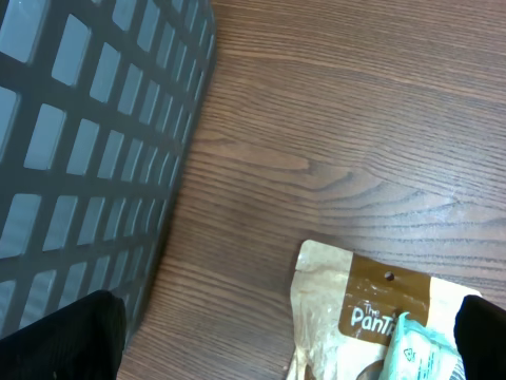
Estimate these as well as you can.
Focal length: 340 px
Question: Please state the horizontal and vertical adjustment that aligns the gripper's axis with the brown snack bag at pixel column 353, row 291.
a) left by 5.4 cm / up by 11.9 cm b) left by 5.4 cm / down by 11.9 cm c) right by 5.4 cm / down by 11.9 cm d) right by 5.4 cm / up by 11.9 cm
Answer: c

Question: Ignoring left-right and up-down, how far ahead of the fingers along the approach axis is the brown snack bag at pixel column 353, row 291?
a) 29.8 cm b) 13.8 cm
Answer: b

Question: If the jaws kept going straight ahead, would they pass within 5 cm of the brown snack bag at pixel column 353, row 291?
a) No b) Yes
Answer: a

